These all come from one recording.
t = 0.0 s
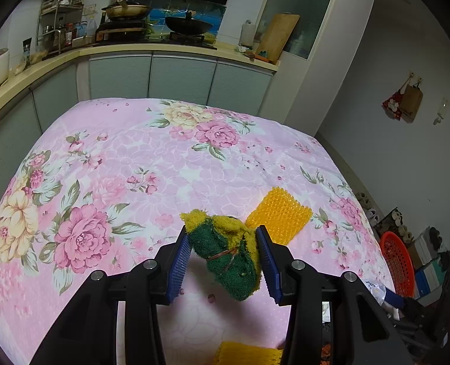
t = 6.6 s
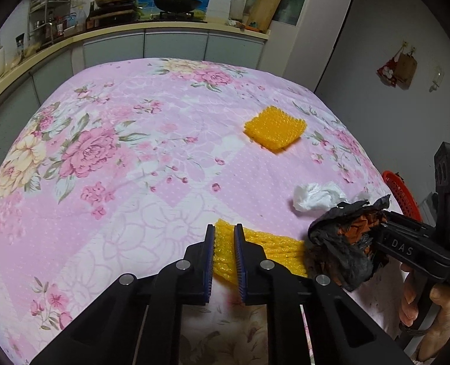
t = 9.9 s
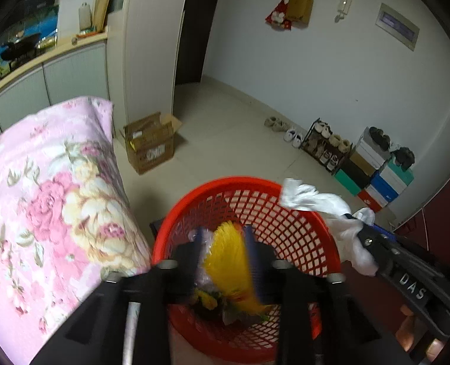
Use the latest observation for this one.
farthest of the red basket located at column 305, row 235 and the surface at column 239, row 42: The surface at column 239, row 42
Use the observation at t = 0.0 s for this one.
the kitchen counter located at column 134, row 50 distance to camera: 0.666 meters
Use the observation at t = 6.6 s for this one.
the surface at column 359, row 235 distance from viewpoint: 0.100 meters
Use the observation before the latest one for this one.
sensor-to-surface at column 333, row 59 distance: 1.645 meters
